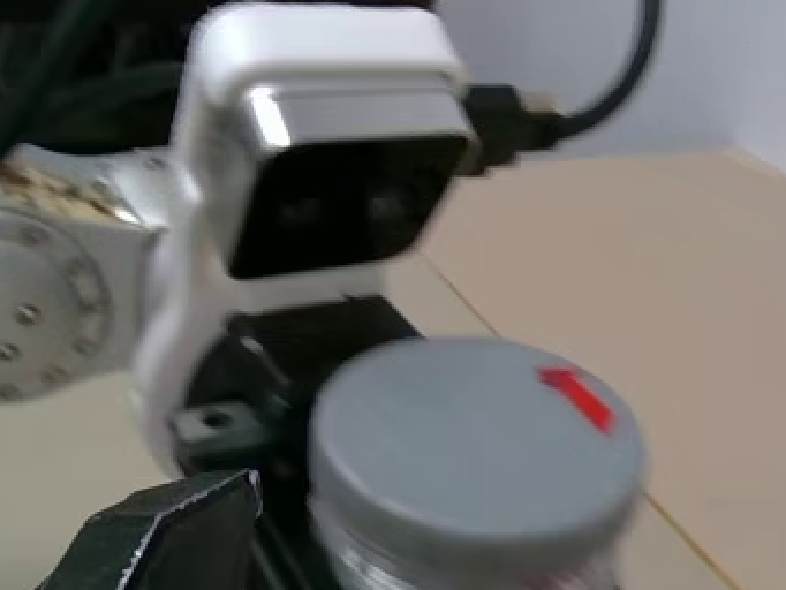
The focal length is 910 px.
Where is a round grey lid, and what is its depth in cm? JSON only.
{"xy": [462, 452], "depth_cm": 13.0}
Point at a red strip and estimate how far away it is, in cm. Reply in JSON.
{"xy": [563, 379], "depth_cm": 14.9}
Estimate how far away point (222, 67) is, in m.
0.144
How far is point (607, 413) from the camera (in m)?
0.142
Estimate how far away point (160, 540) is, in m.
0.074
